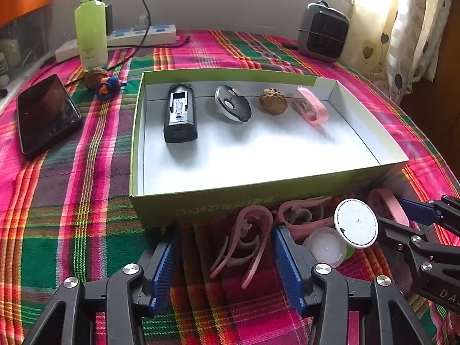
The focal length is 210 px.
Hey, how wide's the walnut? A rough figure will do.
3 centimetres
How far back from the lens is the green box? A rough figure will do.
21 centimetres
Tell me the distance from the camera to the pink clip. A rough figure will do.
21 centimetres
